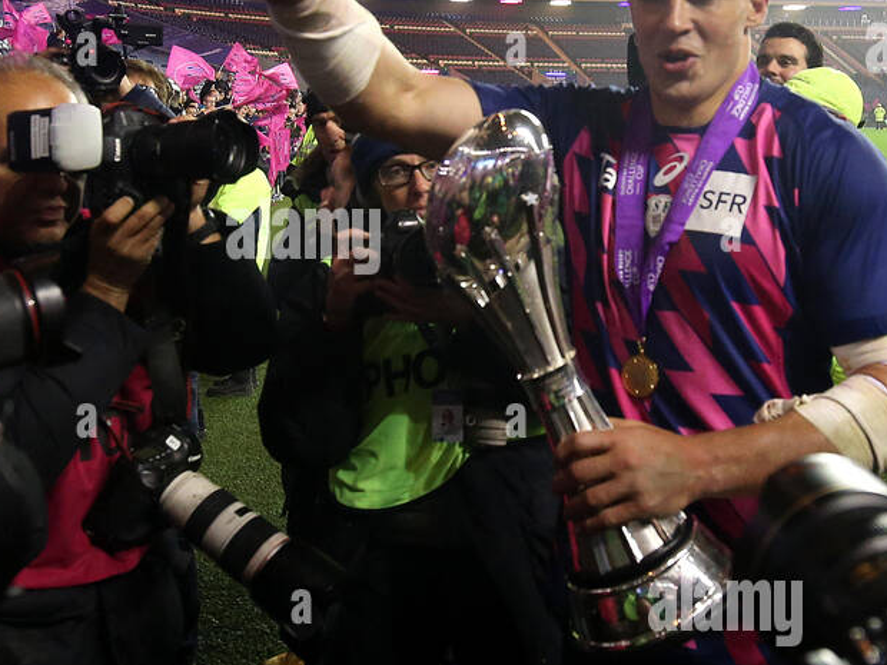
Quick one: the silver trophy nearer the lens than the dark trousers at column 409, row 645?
Yes.
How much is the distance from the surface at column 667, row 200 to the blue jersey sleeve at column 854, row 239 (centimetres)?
19 centimeters.
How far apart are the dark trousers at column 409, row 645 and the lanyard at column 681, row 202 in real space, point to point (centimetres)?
77 centimeters.
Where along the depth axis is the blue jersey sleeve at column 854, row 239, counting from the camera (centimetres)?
125 centimeters.
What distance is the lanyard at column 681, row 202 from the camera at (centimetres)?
131 centimeters.
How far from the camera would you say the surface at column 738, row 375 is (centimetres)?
129 centimeters.
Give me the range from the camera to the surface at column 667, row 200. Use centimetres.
132 centimeters.
